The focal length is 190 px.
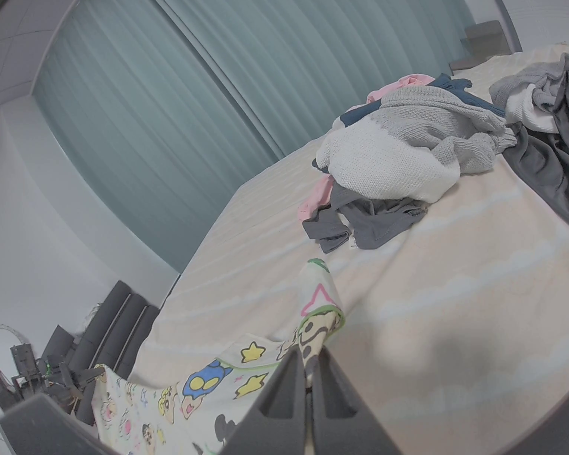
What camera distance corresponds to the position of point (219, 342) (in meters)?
0.229

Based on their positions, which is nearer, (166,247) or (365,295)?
(365,295)

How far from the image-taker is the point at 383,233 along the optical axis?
0.193 metres

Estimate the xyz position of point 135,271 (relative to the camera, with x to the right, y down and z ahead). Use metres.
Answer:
(-1.429, 0.388, 1.578)

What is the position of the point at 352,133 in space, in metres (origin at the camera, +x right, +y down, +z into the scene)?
(0.078, -0.113, 0.209)

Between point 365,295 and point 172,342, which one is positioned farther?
point 172,342

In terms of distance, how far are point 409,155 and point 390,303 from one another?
138 millimetres

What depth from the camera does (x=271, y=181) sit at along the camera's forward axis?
76.6 centimetres

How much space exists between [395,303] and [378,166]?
0.432ft

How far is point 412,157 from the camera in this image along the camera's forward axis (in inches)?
6.22

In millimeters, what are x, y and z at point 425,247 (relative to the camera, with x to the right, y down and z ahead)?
(130, 17, 150)

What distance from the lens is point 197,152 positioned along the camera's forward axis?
50.66 inches

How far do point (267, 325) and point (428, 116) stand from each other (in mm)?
305

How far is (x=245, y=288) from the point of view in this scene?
28.9cm

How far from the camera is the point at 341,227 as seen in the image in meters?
0.233

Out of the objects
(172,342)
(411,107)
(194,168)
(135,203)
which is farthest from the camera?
(135,203)

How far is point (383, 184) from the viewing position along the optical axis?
181 millimetres

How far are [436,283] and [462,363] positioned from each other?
2.54 inches

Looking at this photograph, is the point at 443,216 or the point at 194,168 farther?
the point at 194,168

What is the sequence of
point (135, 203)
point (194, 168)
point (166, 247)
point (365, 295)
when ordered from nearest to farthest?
point (365, 295)
point (194, 168)
point (135, 203)
point (166, 247)

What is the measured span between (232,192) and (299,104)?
0.770 metres

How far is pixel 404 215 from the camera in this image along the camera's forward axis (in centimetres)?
18.6

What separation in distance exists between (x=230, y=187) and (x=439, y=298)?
145.0cm
